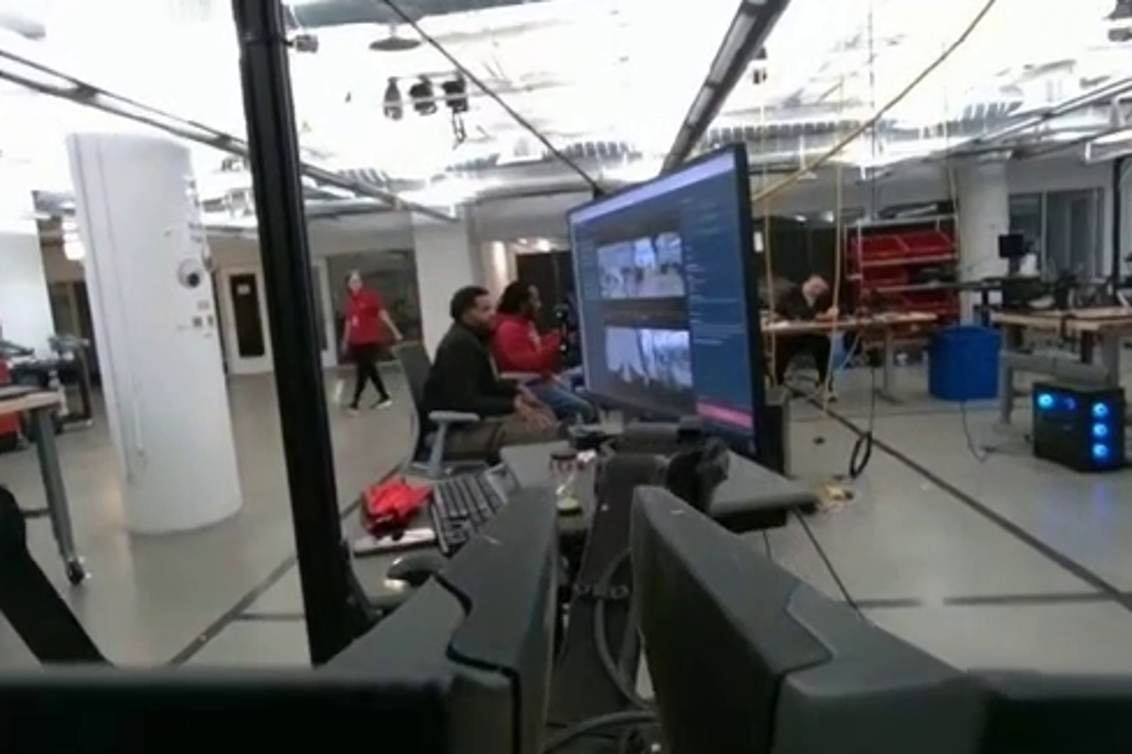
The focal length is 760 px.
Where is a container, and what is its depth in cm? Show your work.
Location: (968, 346)
Edges: (964, 325), (964, 400)
Apparent size = 400 - 325 = 75 px
Actual size ≈ 61.2 cm
Distance from the camera = focal length * actual size / apparent size = 760 * 61.2 / 75 = 620.2 cm
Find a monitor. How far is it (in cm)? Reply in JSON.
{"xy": [664, 235], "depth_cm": 122.4}
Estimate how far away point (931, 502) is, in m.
4.232
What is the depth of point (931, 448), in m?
5.191
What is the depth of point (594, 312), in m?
1.569
